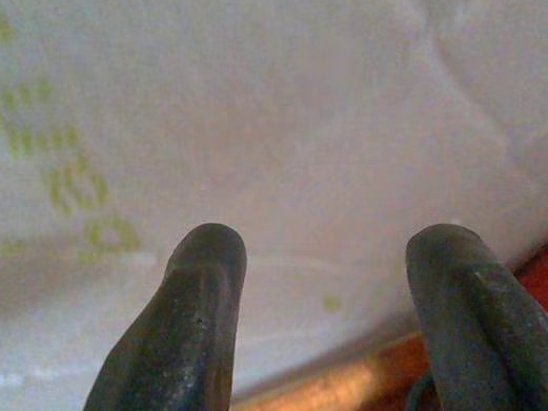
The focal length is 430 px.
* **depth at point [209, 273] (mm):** 77
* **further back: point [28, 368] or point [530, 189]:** point [530, 189]
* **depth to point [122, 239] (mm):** 136
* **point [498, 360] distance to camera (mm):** 60
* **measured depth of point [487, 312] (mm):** 64
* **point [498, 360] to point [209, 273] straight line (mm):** 49
